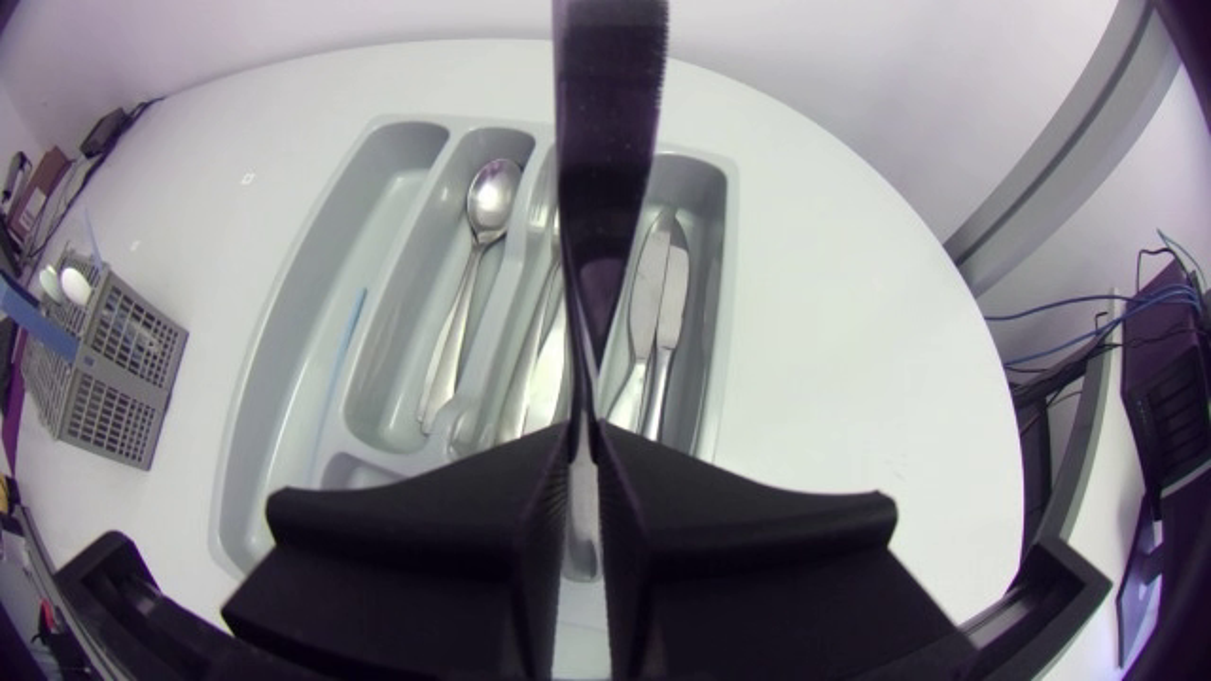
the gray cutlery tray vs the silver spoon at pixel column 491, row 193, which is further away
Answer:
silver spoon
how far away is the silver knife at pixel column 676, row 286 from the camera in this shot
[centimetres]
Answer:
28.0
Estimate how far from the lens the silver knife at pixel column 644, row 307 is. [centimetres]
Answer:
27.2
